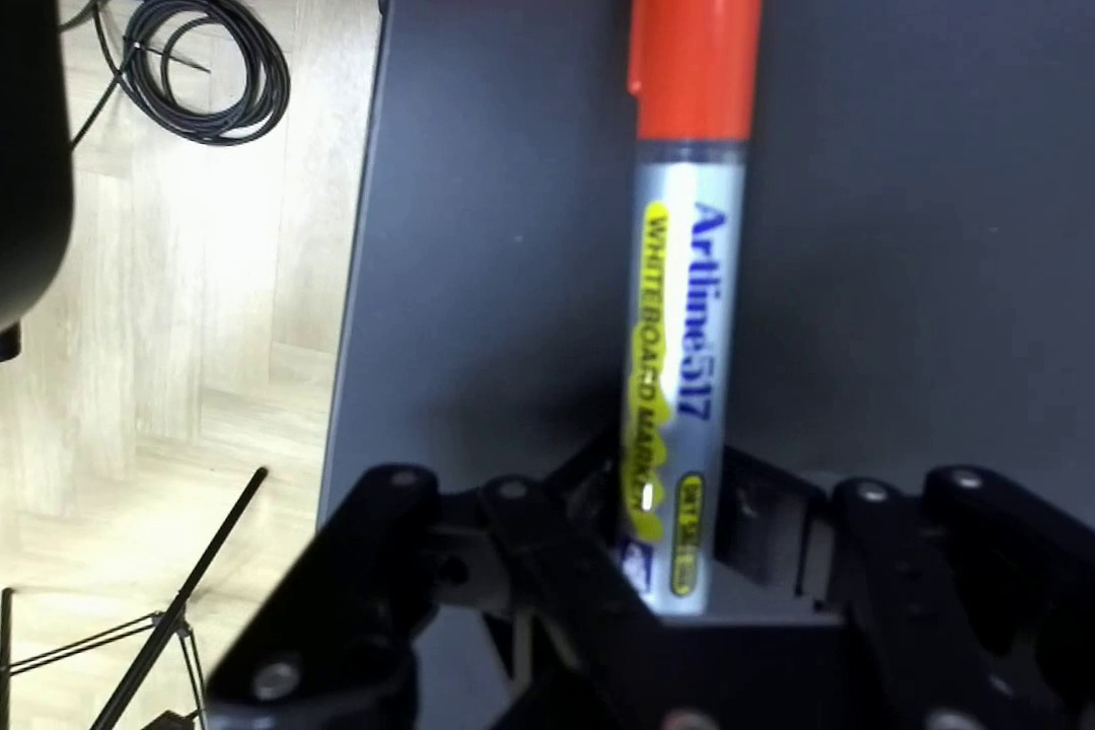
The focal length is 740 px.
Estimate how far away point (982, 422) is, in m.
0.158
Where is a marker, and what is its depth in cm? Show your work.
Pixel: (686, 304)
Edges: (629, 307), (733, 312)
Size in the image = sqrt((733 - 629)^2 + (312 - 307)^2) = 104 px
True size: about 1.8 cm
Distance from the camera = focal length * true size / size in the image = 740 * 1.8 / 104 = 12.8 cm
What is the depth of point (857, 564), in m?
0.098
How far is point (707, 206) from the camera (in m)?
0.121
